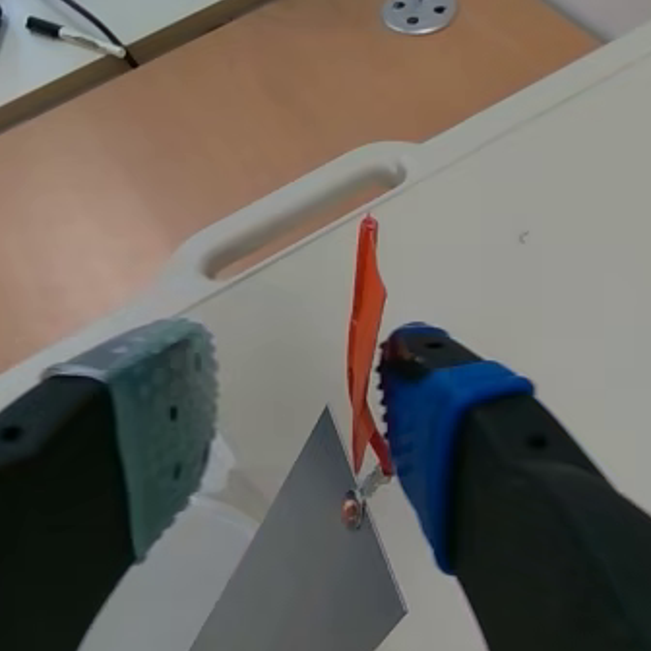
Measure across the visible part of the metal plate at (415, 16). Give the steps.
Physical size ≈ 7.4 cm
Edge pixels: (382, 9), (456, 9)
Apparent size = 456 − 382 = 74 px
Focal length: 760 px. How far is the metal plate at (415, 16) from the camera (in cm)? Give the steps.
Depth = focal length × physical size ÷ apparent size = 760 × 7.4 ÷ 74 = 76.0 cm
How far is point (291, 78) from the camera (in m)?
0.730
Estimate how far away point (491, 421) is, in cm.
9.4
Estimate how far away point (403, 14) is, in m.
0.755
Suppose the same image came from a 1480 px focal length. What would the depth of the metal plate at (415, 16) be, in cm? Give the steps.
Depth = focal length × physical size ÷ apparent size = 1480 × 7.4 ÷ 74 = 148.0 cm
